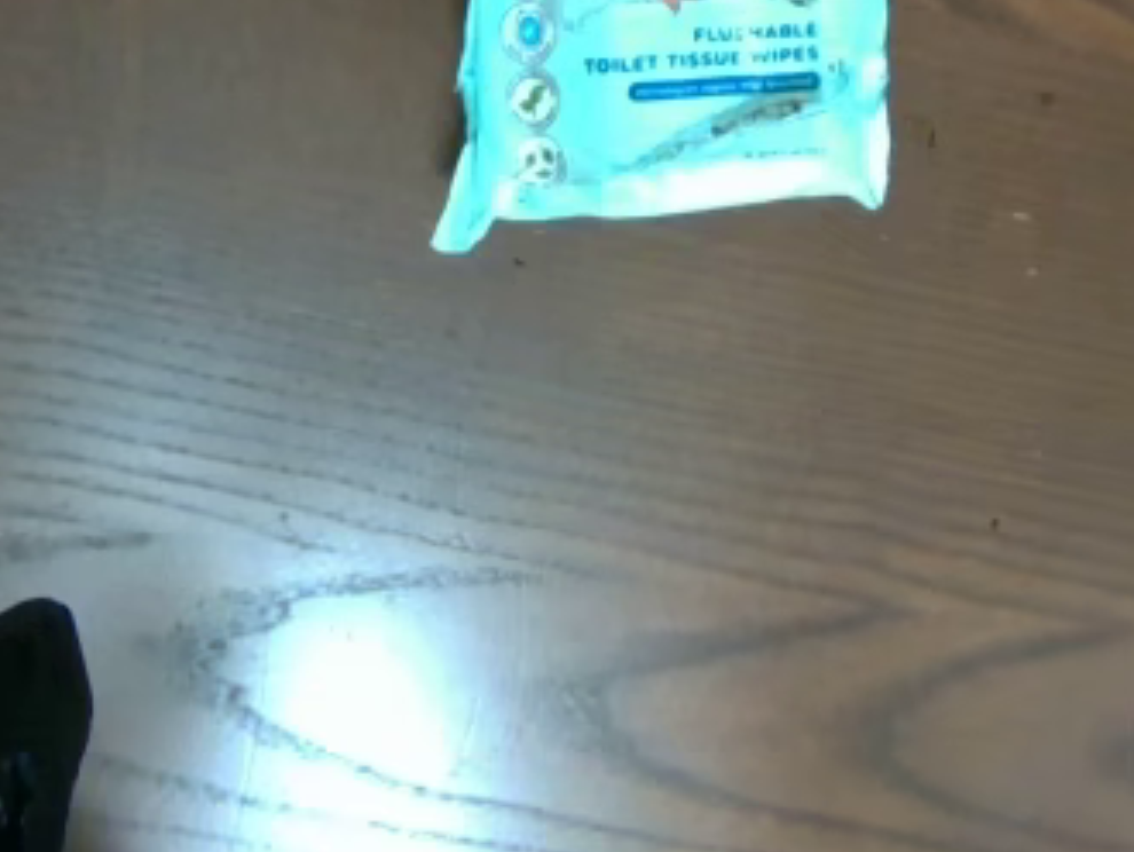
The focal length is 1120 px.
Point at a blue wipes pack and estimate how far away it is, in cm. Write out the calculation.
Position in the image: (675, 77)
Endpoints: (463, 91), (885, 57)
Span in the image = sqrt((885 - 463)**2 + (91 - 57)**2) = 423 px
Real span ~ 10.9 cm
Depth = focal length * real span / span in the image = 1120 * 10.9 / 423 = 28.9 cm
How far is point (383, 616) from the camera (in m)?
0.317
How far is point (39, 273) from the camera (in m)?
0.281
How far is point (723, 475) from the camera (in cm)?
33.1
